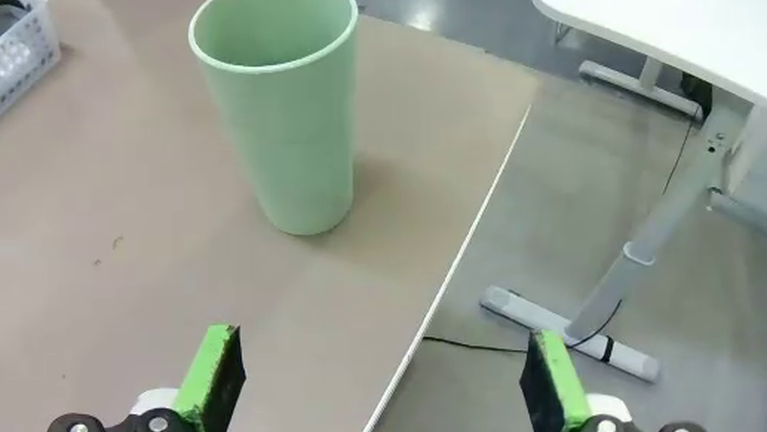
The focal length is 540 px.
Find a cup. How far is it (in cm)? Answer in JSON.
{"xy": [272, 40], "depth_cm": 31.6}
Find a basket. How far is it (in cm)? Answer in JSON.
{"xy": [18, 58], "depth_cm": 46.1}
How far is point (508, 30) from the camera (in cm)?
191.5
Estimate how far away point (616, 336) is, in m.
1.177
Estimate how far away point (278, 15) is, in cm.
30.3
